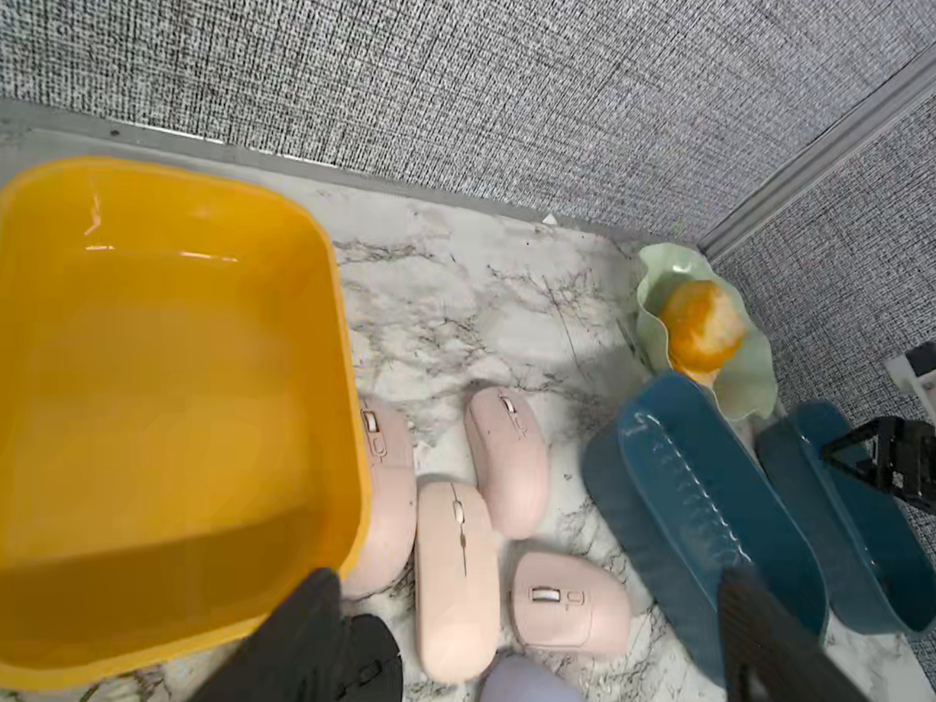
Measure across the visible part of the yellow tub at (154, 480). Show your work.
Actual span: about 23.8 cm
Opposite edges: (114, 673), (214, 178)
Apparent span = sqrt((214 - 114)^2 + (673 - 178)^2) = 505 px
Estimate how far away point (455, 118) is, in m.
0.506
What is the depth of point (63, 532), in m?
0.244
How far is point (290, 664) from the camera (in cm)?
7.7
